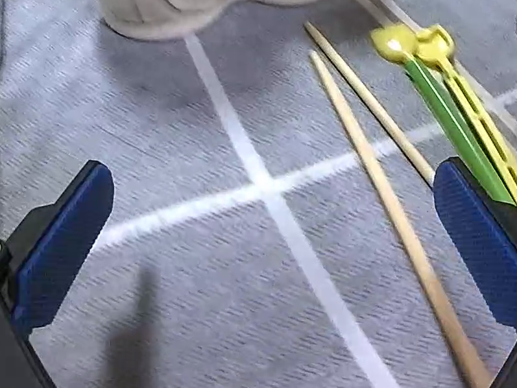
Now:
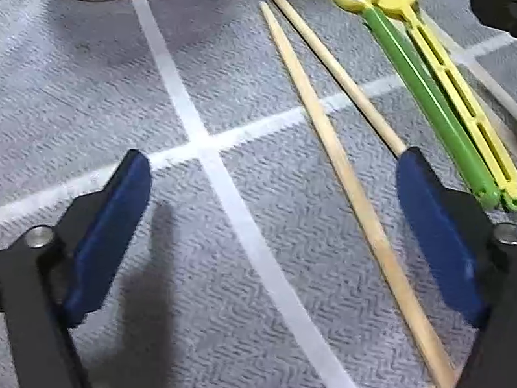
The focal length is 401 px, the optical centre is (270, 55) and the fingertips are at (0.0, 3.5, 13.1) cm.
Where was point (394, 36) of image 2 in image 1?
[433, 85]
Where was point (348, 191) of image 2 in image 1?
[398, 229]
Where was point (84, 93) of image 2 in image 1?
[146, 133]
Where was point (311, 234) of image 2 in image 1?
[367, 267]
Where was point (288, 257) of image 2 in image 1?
[348, 289]
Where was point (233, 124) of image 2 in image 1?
[294, 167]
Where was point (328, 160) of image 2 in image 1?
[380, 201]
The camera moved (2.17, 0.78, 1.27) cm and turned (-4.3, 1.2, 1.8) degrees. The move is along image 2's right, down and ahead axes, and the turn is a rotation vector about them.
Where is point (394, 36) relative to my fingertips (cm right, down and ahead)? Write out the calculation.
In image 1: (433, 85)
Lens distortion: too large to triangulate
Estimated depth ≈ 18.1 cm
Right of the camera ≈ 5.8 cm
Down from the camera ≈ -0.9 cm
Offset = (right, down, depth) - fingertips = (5.8, -0.9, 18.1) - (0.0, 3.5, 13.1) = (5.8, -4.4, 5.0) cm
If I closed now, would that point be between the fingertips? no
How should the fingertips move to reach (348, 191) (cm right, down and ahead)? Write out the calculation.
In image 1: (398, 229)
Lens distortion: too large to triangulate
Estimated depth ≈ 13.2 cm
Right of the camera ≈ 2.7 cm
Down from the camera ≈ 4.7 cm
Offset = (right, down, depth) - fingertips = (2.7, 4.7, 13.2) - (0.0, 3.5, 13.1) = (2.7, 1.2, 0.1) cm
If I closed now, would that point be between the fingertips? maybe
